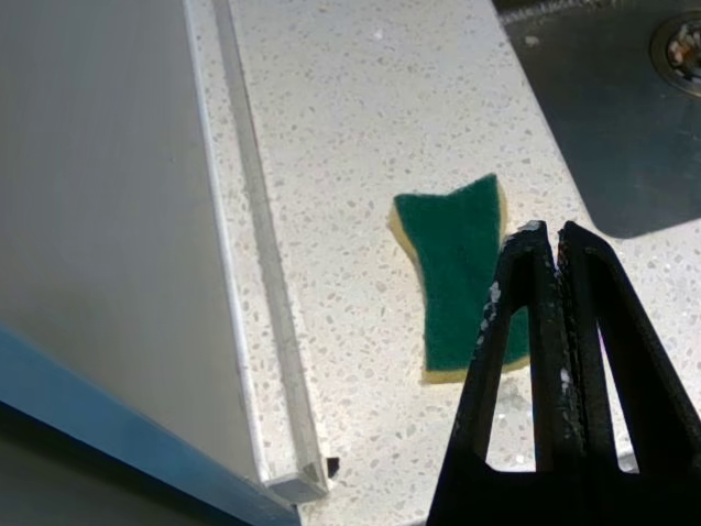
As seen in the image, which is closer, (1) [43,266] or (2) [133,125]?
(1) [43,266]

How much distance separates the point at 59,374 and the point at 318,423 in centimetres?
17.4

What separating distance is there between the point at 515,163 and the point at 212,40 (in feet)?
0.545

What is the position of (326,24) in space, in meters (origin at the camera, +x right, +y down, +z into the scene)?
(-0.012, -0.139, 0.435)

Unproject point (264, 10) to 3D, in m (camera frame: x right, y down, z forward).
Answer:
(-0.048, -0.150, 0.450)

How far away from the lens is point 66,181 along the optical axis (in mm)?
189

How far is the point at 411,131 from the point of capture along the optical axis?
386 millimetres

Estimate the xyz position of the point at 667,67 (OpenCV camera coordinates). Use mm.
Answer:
(309, -193, 664)

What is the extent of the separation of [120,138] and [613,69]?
563 millimetres

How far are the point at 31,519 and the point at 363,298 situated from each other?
17.3cm

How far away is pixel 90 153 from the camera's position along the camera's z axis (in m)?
0.209

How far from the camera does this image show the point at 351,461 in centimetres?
31.2

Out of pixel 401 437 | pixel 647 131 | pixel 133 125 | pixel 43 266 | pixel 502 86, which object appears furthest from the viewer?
pixel 647 131

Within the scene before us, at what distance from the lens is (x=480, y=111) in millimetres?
384

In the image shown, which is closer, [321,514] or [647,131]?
[321,514]

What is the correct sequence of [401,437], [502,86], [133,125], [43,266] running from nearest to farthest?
[43,266] < [133,125] < [401,437] < [502,86]

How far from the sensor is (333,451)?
1.035 feet

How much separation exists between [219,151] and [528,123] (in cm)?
15.7

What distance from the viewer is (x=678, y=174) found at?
1.986ft

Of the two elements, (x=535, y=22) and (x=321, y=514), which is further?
(x=535, y=22)

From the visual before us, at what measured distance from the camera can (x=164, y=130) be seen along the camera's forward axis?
0.285 metres

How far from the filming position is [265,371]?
0.293 meters

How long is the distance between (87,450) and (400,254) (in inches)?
6.73
